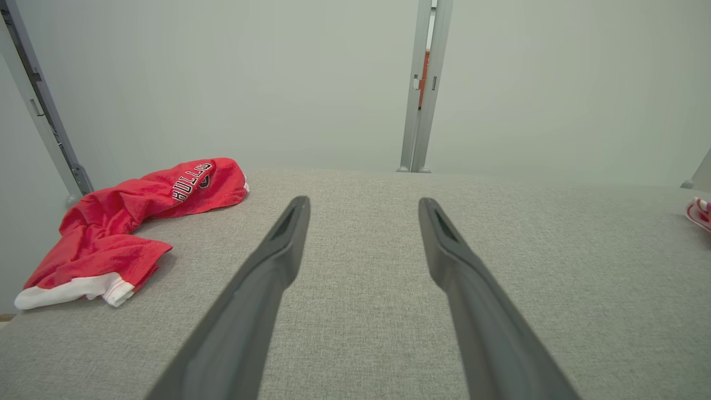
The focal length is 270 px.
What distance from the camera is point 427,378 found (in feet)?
0.621

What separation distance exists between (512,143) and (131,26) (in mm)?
1057

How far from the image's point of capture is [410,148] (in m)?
0.802

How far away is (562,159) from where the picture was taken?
808 mm

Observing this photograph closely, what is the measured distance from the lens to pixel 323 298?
0.791ft

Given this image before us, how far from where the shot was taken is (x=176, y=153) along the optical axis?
79.8 centimetres

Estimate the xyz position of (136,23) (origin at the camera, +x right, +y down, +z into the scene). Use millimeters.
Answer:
(-534, -411, 631)

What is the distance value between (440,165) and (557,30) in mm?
441

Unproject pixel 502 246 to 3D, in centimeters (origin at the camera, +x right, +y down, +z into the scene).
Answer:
(16.8, 6.3, 30.3)

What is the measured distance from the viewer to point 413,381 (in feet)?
0.615

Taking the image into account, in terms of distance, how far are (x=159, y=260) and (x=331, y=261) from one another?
0.599 ft

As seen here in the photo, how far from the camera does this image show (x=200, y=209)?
1.180 ft

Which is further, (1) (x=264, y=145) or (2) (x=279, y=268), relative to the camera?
(1) (x=264, y=145)

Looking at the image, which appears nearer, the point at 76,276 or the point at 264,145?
the point at 76,276

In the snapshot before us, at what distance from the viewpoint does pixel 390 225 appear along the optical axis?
33.3 centimetres

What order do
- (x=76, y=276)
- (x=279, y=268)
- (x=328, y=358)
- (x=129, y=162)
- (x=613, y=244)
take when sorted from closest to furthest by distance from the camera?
(x=279, y=268) → (x=328, y=358) → (x=76, y=276) → (x=613, y=244) → (x=129, y=162)

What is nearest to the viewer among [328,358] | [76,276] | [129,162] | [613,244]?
[328,358]

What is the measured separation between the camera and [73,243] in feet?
0.892

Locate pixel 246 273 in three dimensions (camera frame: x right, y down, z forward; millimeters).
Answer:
(-28, 22, 71)

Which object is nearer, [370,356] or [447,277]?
[447,277]

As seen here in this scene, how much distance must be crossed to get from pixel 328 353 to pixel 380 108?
653mm

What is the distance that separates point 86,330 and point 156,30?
719mm
